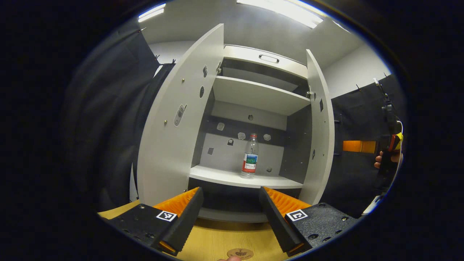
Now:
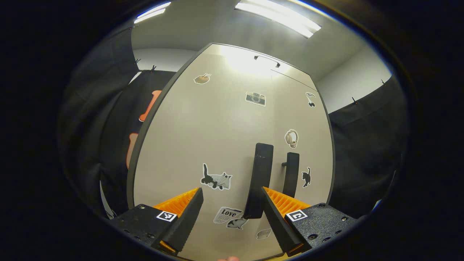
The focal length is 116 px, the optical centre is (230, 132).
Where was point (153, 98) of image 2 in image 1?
hidden
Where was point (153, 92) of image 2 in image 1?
hidden
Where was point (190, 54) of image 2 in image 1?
hidden
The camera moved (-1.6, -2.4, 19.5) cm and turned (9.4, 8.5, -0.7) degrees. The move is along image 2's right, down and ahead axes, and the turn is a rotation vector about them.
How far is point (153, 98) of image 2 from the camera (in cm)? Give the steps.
In image 1: hidden, so can't triangulate
Estimated depth ≈ 66.6 cm
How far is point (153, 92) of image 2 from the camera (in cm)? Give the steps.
In image 1: hidden, so can't triangulate
Estimated depth ≈ 67.9 cm
